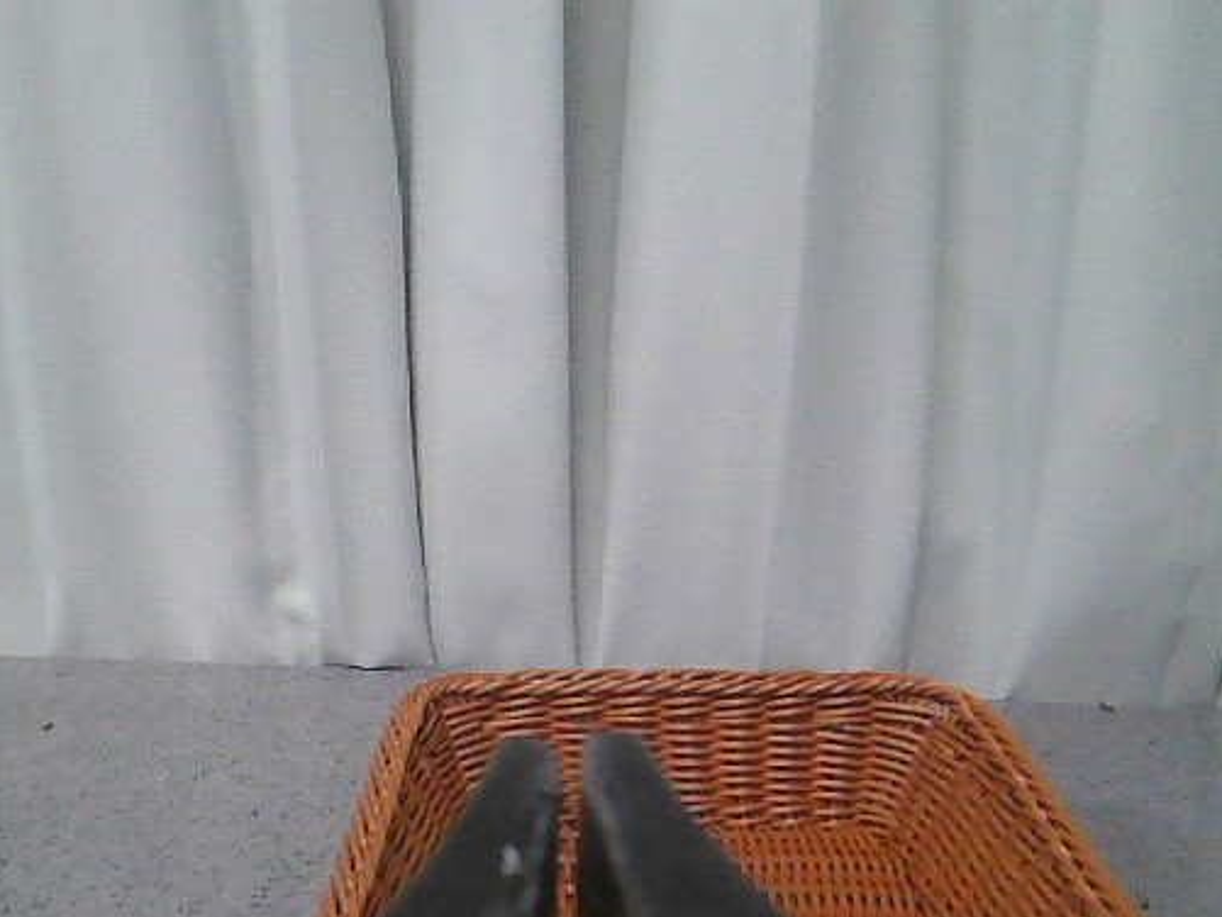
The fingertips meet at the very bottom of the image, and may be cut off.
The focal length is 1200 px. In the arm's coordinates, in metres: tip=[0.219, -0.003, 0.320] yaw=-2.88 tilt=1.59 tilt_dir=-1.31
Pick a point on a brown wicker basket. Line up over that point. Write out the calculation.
Brown wicker basket: pixel (881, 803)
Spot straight below the gripper: below the image
Error right in the image ≈ 0.149 m
Error up in the image ≈ 0.338 m
Image right, in the arm's axes = (cos(yaw), sin(yaw)) = (cos(-2.88), sin(-2.88)) = (-0.966, -0.259)
Image up, in the arm's axes = (-sin(yaw), cos(yaw)) = (0.259, -0.966)
Move = error right · image right + error up · image up = 0.149 · (-0.966, -0.259) + 0.338 · (0.259, -0.966) = (-0.056, -0.365) m
New position = tip + move = (0.219, -0.003) + (-0.056, -0.365) = (0.163, -0.368) m
Distance to move = √((-0.056)² + (-0.365)²) = 0.369 m
Lined up already (within 0.02 m)? 0.369 ≥ 0.02, so no
